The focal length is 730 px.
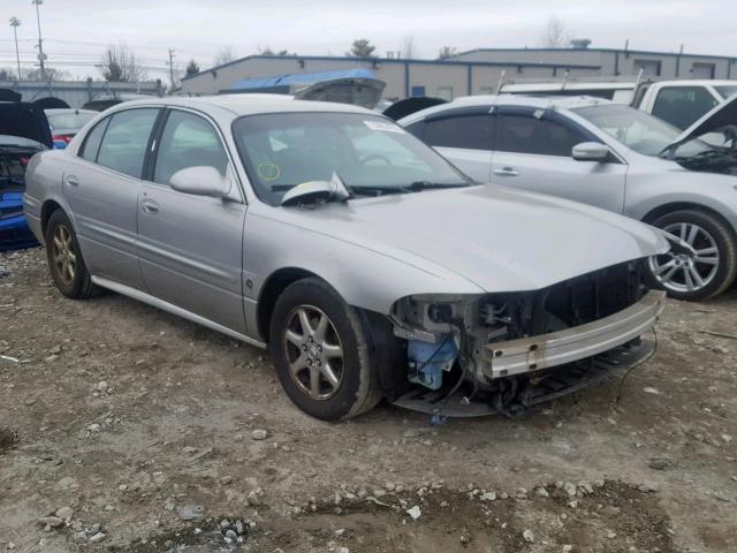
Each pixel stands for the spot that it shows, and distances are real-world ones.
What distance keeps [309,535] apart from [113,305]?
3447mm

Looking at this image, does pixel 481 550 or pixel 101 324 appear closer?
pixel 481 550

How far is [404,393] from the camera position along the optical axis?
11.4 feet

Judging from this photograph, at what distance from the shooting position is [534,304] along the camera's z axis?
3.27 meters

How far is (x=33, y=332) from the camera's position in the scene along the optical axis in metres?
5.09

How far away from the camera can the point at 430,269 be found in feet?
10.1

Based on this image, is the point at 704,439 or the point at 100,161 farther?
the point at 100,161

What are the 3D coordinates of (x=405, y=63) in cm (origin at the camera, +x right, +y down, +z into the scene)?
(183, -1038, 3547)

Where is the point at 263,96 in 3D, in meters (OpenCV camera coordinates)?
(-0.75, -1.28, 5.15)

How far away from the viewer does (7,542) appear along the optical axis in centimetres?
274

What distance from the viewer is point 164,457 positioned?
11.0 ft

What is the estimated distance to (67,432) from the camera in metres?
3.62

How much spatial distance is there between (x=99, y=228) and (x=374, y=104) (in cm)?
952

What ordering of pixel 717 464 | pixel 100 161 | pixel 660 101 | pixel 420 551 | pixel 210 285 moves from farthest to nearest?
pixel 660 101, pixel 100 161, pixel 210 285, pixel 717 464, pixel 420 551

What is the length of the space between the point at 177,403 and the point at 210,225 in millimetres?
997

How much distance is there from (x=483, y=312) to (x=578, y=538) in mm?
1002

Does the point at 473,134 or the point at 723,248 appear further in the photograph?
the point at 473,134

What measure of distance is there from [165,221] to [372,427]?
5.96 ft

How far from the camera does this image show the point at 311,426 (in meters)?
3.63

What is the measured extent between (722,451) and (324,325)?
1971mm

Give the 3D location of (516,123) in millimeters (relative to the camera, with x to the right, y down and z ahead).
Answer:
(1374, -1417, 6742)

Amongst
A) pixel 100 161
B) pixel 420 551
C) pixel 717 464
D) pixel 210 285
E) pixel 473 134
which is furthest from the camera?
pixel 473 134

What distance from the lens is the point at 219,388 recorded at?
4145 mm
